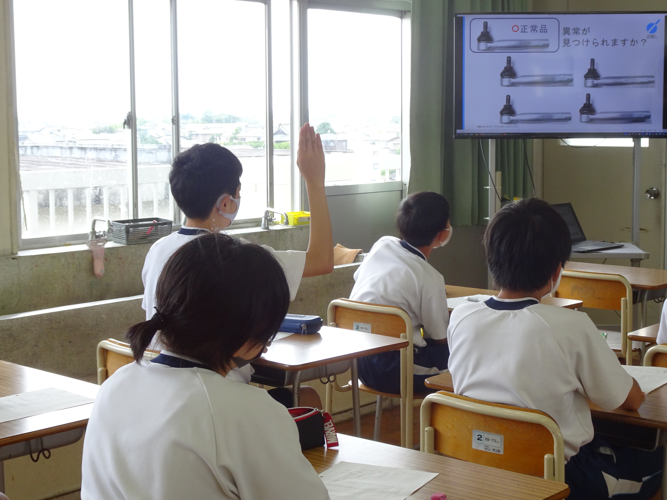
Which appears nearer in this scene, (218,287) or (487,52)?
(218,287)

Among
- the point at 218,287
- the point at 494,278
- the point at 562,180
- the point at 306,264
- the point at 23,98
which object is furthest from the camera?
the point at 562,180

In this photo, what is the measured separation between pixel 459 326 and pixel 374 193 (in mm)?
3463

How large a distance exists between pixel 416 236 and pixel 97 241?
1607 millimetres

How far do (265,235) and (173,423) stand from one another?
3.49 metres

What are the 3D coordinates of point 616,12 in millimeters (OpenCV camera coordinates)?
(1538, -1290, 4802)

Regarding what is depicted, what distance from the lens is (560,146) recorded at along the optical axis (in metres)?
6.32

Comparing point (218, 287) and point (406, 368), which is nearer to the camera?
point (218, 287)

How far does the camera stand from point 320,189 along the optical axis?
2229 millimetres

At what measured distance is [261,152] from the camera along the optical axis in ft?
16.8

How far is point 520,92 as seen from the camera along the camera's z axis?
4.98m

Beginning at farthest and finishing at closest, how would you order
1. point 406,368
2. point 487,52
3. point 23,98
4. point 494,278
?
point 487,52 > point 23,98 > point 406,368 > point 494,278

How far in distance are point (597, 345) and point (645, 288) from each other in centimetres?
194

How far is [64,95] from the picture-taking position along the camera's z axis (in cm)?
424

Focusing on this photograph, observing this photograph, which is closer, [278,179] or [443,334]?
[443,334]

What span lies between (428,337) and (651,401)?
133 centimetres

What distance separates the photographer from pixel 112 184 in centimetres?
446

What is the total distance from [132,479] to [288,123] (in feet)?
13.0

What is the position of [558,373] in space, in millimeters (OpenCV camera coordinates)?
(501, 276, 1985)

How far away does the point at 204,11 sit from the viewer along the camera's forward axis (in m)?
4.74

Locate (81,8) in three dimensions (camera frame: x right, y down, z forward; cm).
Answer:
(-117, -113, 427)

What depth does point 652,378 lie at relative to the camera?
227 centimetres

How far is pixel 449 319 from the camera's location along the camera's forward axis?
259 cm
